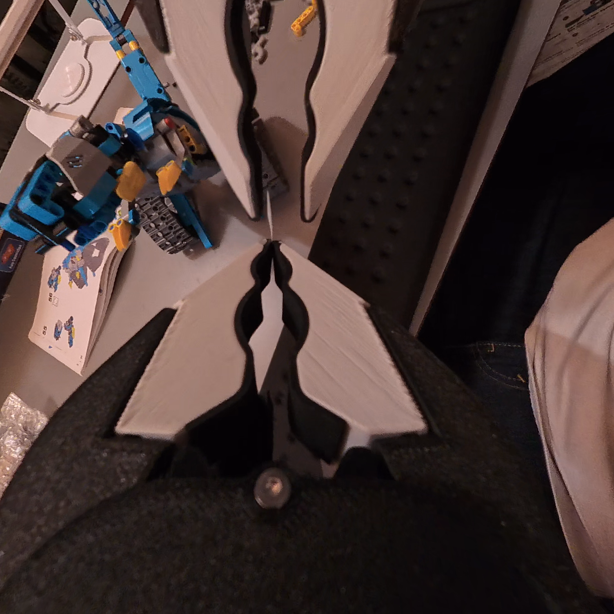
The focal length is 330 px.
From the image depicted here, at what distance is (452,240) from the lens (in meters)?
0.283

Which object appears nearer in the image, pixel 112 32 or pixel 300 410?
pixel 300 410

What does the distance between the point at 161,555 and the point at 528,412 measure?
0.336 meters

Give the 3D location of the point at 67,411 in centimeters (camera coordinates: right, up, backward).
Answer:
(-4.9, -2.1, -6.5)

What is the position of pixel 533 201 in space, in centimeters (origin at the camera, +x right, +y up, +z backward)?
(21.9, 10.7, -33.5)

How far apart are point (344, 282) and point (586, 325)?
18.1 centimetres

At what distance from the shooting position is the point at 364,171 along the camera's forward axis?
0.959ft

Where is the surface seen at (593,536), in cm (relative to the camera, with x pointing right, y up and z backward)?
(19.5, -15.5, -26.6)

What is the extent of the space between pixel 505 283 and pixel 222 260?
0.286 metres

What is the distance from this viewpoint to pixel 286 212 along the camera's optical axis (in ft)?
1.107

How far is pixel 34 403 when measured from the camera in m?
0.430

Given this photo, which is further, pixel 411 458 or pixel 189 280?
pixel 189 280

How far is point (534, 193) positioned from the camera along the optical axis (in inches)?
13.22

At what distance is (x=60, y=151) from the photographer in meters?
0.146

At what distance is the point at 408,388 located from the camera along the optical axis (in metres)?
0.077

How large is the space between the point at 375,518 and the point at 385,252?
24.4cm

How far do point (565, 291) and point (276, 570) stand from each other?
1.040 feet

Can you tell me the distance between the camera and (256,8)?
371mm

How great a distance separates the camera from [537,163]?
1.121 ft

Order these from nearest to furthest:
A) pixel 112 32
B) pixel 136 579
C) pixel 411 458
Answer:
pixel 136 579
pixel 411 458
pixel 112 32

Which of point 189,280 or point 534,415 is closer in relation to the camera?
point 534,415

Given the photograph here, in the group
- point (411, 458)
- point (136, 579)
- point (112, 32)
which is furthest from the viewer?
point (112, 32)

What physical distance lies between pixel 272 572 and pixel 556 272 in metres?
0.354
